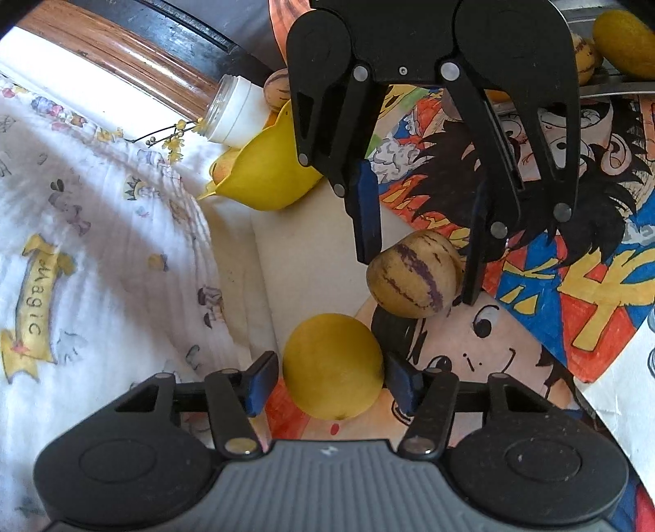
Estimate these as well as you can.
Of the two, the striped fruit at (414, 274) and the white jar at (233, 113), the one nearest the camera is the striped fruit.
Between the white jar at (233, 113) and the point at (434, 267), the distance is 263 mm.
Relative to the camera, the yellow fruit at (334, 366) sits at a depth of 139 mm.
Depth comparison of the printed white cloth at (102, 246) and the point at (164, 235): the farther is the point at (164, 235).
